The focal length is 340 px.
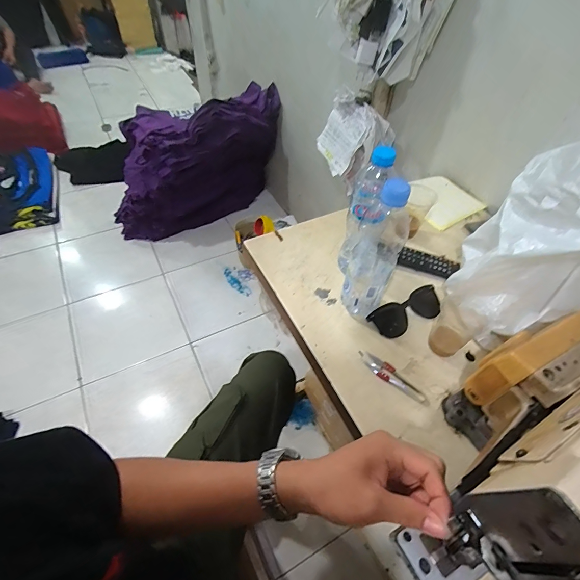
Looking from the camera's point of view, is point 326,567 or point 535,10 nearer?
point 535,10

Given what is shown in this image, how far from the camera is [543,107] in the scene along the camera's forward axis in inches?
25.32

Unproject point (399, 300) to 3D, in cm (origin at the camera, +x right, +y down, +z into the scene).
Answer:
(19.1, 1.9, 59.0)

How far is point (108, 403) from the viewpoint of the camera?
1.161 meters

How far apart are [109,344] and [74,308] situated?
0.754 ft

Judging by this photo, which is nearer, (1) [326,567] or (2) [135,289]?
(1) [326,567]

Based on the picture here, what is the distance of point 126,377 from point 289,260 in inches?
35.07

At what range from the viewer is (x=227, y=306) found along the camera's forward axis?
1.423 meters

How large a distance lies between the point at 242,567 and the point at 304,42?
170.3cm

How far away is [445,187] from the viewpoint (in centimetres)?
82.1

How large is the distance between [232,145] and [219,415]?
1172mm

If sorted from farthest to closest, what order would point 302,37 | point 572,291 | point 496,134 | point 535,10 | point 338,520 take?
point 302,37 → point 496,134 → point 535,10 → point 572,291 → point 338,520

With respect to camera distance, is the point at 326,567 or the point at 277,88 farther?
the point at 277,88

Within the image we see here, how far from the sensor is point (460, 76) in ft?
2.488

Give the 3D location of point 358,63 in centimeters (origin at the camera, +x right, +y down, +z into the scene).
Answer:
(16.6, -54.9, 81.7)

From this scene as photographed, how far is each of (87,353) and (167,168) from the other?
0.769 metres

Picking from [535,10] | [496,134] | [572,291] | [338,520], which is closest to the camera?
[338,520]

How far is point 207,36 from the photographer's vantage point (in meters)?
2.104

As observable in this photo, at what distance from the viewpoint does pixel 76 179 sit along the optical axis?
5.717 feet

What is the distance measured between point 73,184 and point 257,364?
5.363 feet

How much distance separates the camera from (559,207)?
0.410 m

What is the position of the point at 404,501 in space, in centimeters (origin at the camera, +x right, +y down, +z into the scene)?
(9.7, 17.8, 28.4)

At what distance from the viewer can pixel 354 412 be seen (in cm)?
47.7
